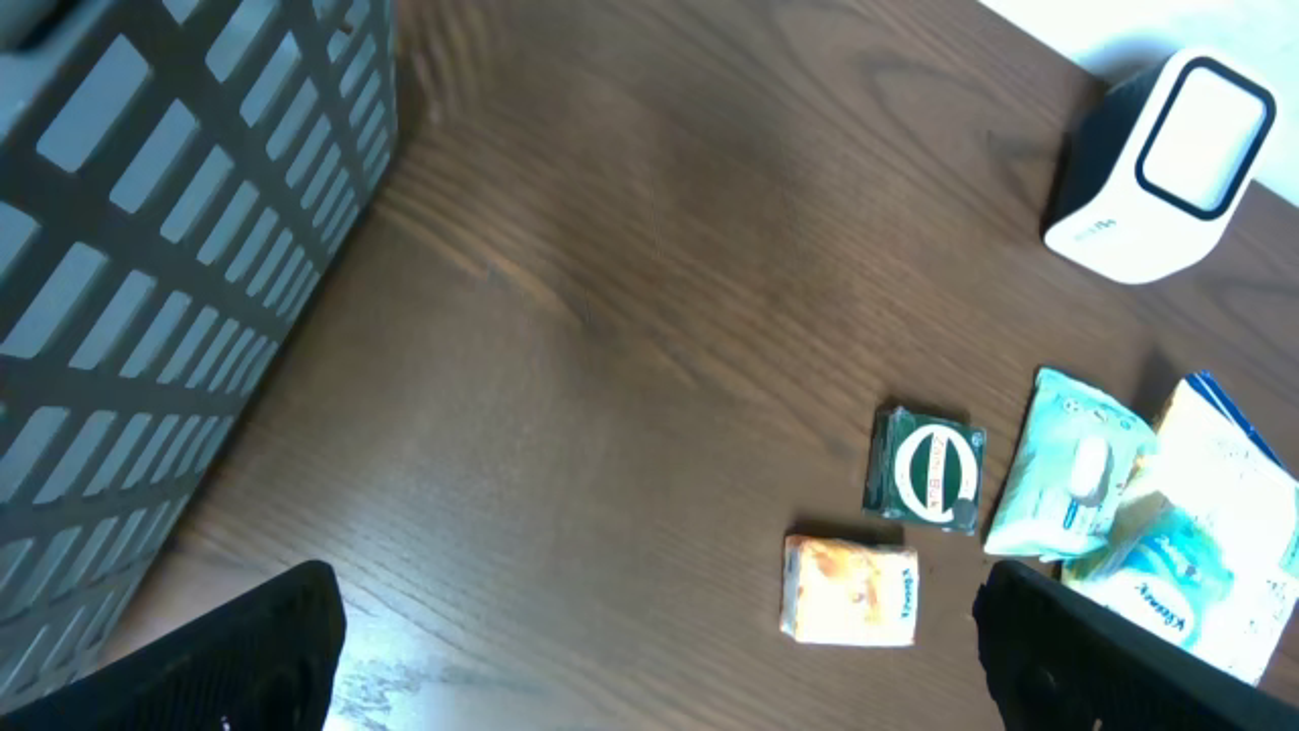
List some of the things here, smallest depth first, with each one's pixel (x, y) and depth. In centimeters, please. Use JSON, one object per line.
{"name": "gray plastic basket", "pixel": [179, 179], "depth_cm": 17.4}
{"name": "white and blue packet", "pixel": [1202, 551], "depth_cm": 36.8}
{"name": "dark green square packet", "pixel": [922, 468], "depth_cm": 38.1}
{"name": "light blue packet", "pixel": [1078, 445], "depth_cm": 39.6}
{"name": "white and black device", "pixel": [1155, 175], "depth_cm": 39.7}

